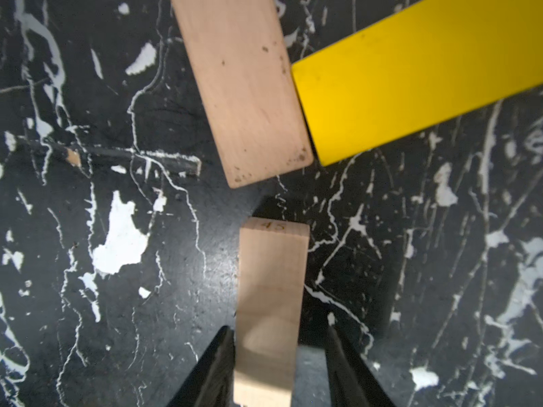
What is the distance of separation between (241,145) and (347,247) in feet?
0.178

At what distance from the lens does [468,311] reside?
84 mm

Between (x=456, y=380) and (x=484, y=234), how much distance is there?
0.196 ft

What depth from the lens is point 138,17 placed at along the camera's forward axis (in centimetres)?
9.0

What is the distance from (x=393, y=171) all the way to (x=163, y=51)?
0.316 feet

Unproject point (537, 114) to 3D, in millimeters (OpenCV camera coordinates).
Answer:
(85, -26, 69)

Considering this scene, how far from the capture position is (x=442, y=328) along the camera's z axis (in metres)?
0.088

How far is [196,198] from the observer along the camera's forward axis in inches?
3.88

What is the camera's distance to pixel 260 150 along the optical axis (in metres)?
0.074

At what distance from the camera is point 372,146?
0.218 ft

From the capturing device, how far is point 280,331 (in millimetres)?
84

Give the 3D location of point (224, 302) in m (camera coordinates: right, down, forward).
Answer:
(-0.021, 0.042, 0.106)

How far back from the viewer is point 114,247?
11.2 centimetres

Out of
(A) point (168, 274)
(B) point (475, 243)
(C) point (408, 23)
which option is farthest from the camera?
(A) point (168, 274)

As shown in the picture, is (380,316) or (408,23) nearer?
(408,23)

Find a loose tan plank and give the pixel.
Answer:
(271, 282)

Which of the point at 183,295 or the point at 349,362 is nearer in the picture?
the point at 349,362

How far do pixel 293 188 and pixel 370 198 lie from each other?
0.029 meters
